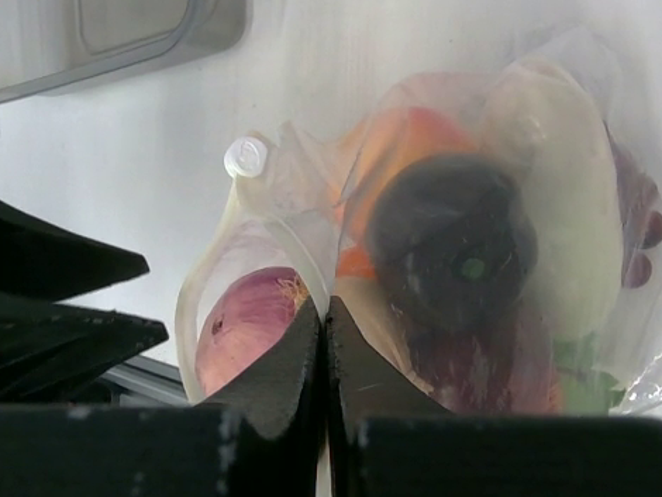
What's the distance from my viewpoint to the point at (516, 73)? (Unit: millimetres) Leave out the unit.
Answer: 354
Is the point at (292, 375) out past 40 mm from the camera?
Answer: Yes
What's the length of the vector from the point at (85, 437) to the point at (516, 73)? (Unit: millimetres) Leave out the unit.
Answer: 368
